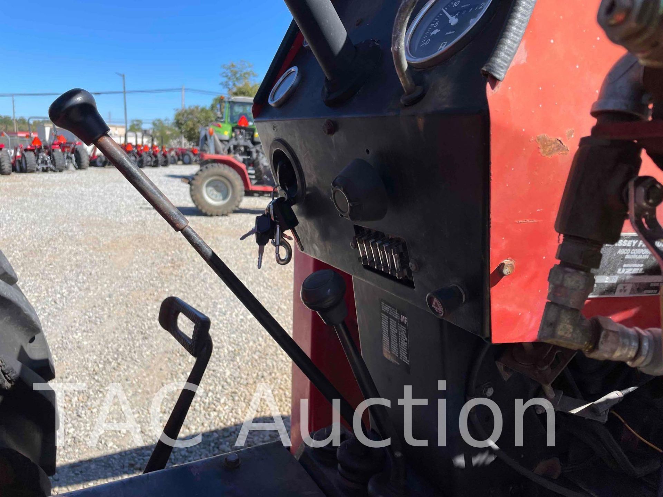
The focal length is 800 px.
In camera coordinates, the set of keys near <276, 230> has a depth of 99 centimeters.
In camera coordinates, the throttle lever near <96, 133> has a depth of 86 centimeters.
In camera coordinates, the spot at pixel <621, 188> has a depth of 68 centimeters.
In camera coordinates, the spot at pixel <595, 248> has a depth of 69 centimeters.
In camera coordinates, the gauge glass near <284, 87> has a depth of 101 centimeters.
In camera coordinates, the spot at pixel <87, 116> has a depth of 86 centimeters.
